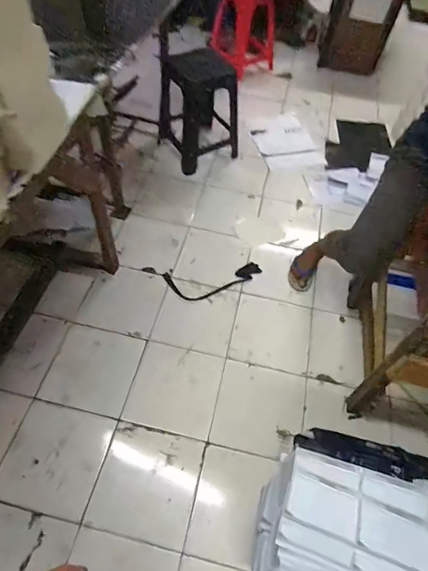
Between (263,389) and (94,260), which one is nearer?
(263,389)

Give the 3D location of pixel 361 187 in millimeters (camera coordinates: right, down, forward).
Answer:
(672, -448, 1712)

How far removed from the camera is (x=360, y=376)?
50.52 inches

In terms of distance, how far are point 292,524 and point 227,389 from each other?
54.7 centimetres

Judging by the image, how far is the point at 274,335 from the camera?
4.579 feet

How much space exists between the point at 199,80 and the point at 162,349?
1105mm

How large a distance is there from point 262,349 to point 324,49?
67.99 inches

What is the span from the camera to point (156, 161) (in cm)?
167.2

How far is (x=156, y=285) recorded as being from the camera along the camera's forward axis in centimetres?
144.6

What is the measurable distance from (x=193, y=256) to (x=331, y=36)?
1477mm

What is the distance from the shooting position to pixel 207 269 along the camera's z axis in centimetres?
150.6

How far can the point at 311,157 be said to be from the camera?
1.841 meters

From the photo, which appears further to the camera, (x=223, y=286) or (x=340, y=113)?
(x=340, y=113)

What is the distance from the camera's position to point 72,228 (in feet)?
4.859

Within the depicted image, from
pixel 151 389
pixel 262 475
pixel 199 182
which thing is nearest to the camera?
pixel 262 475

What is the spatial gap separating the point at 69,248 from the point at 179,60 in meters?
0.874

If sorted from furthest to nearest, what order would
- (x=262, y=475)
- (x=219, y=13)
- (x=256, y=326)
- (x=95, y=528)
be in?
(x=219, y=13), (x=256, y=326), (x=262, y=475), (x=95, y=528)

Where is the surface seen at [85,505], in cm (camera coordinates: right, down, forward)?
(-35.7, 61.3, 104.7)

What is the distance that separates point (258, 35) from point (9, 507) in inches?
88.31

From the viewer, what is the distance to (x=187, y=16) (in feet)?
6.270

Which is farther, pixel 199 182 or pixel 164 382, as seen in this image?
pixel 199 182

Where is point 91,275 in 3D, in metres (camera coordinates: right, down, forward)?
(-0.466, -0.039, 1.431)

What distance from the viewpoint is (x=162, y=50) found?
1525 mm
